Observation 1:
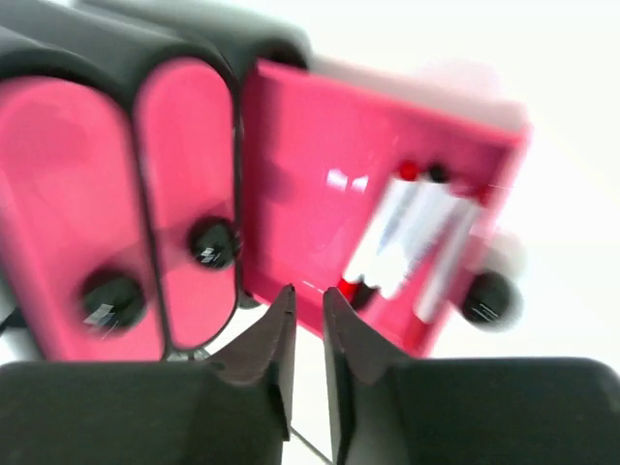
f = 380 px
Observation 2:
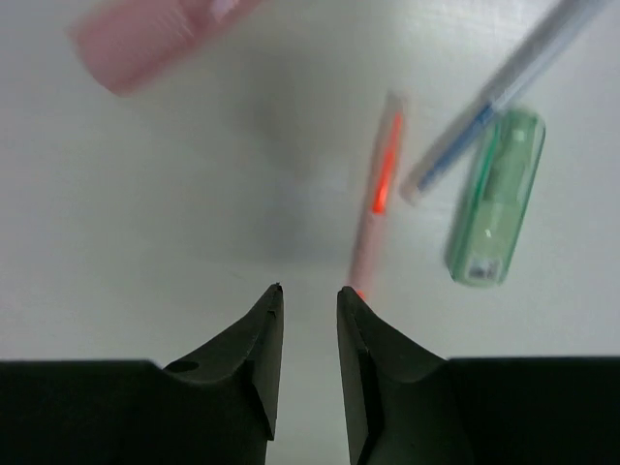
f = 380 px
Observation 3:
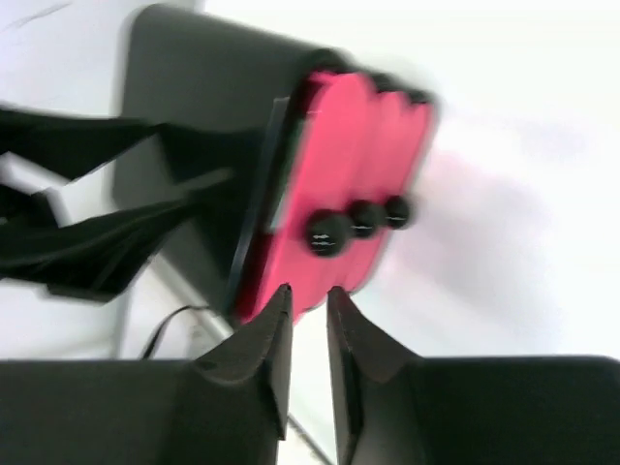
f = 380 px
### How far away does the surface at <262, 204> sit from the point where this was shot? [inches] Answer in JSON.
{"estimate_in": 8.7}

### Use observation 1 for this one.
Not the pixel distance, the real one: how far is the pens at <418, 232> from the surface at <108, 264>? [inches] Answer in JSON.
{"estimate_in": 6.8}

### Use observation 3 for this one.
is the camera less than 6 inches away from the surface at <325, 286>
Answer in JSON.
{"estimate": false}

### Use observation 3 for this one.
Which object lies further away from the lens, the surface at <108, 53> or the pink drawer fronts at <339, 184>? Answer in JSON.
{"estimate": "surface at <108, 53>"}

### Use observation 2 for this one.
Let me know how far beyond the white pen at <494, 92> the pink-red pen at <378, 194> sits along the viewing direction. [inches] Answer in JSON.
{"estimate_in": 1.2}

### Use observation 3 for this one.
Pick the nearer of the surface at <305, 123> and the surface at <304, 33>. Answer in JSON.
{"estimate": "surface at <305, 123>"}

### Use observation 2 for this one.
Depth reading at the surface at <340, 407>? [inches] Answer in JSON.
{"estimate_in": 10.8}

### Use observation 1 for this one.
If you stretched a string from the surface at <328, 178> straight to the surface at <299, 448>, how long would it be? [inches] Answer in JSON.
{"estimate_in": 14.0}

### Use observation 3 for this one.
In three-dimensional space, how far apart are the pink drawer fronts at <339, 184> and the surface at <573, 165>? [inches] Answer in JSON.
{"estimate_in": 6.7}

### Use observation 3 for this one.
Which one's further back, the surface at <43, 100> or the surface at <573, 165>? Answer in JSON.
{"estimate": "surface at <43, 100>"}

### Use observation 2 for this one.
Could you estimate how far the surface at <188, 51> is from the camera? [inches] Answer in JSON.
{"estimate_in": 5.9}

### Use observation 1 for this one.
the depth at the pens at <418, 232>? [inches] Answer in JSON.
{"estimate_in": 9.3}

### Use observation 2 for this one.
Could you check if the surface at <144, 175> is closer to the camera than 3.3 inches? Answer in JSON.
{"estimate": false}

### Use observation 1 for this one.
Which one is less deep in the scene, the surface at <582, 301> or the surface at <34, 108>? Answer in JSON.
{"estimate": "surface at <34, 108>"}

